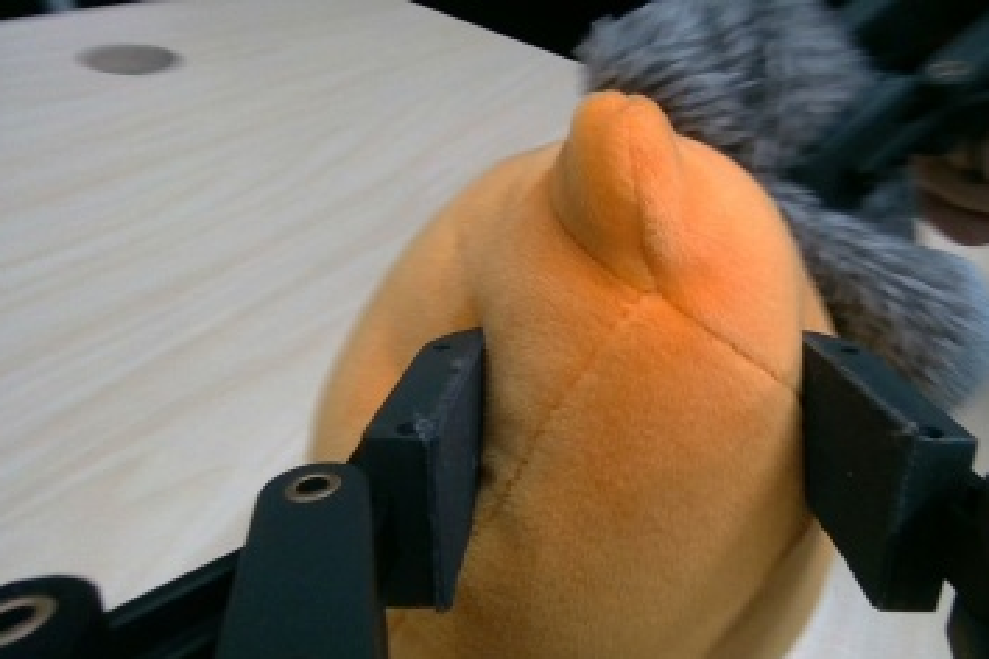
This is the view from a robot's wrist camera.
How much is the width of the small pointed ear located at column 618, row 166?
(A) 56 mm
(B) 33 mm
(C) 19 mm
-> C
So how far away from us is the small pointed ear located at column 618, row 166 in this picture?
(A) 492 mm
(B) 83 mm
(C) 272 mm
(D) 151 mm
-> B
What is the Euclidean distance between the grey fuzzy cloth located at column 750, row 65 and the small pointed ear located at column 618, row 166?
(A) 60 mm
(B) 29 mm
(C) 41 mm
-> A
